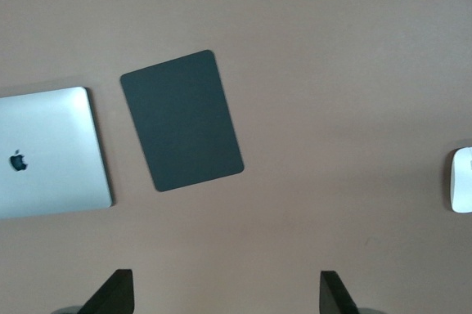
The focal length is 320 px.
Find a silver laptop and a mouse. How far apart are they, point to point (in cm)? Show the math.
Silver laptop: at (42, 164), depth ≈ 55.1 cm
Mouse: at (471, 163), depth ≈ 50.8 cm
Gap across the image ≈ 72.0 cm
Depth gap = 55.1 - 50.8 = 4.3 cm
Total distance = sqrt(gap across the image^2 + depth gap^2) = sqrt(72.0^2 + 4.3^2) = 72.1 cm
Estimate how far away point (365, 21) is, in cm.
49.0
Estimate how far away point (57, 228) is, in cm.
58.9
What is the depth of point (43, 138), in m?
0.540
